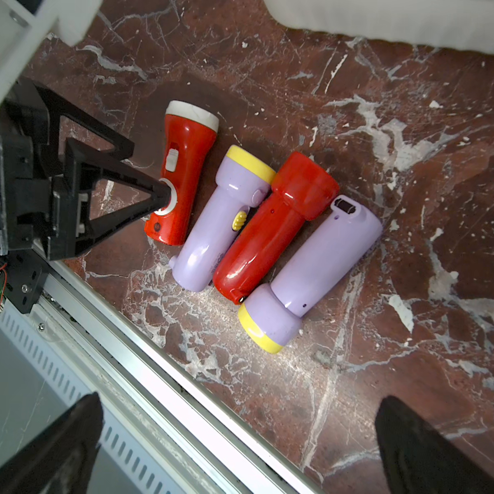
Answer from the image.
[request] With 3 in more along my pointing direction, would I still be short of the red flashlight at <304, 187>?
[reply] Yes.
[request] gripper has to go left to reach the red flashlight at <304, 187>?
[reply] No.
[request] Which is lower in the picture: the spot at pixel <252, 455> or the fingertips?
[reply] The spot at pixel <252, 455>.
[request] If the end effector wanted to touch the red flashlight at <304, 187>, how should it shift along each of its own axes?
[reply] Right by 1.9 in / up by 1.4 in / forward by 5.3 in.
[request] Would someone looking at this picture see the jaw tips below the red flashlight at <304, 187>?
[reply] Yes.
